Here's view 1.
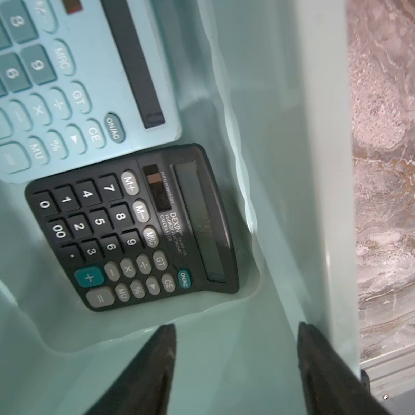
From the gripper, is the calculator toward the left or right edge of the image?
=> Left.
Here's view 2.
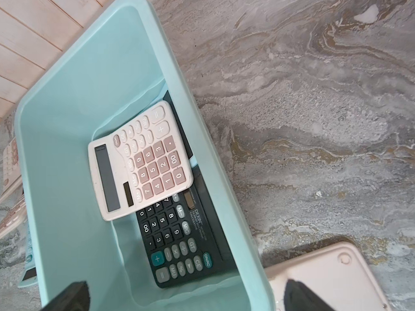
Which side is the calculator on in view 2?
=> Left.
